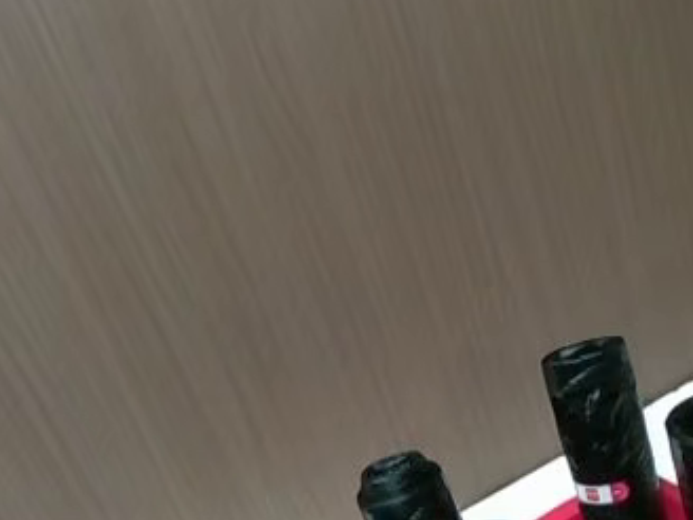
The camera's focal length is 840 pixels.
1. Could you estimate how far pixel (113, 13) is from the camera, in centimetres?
About 50.9 cm.
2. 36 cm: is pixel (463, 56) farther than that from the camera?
Yes.
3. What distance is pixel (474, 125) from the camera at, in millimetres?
About 586 mm.
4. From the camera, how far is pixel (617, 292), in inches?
About 25.4 in.
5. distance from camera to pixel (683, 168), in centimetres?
About 64.6 cm.
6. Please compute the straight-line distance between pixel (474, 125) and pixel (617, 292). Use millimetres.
About 184 mm.
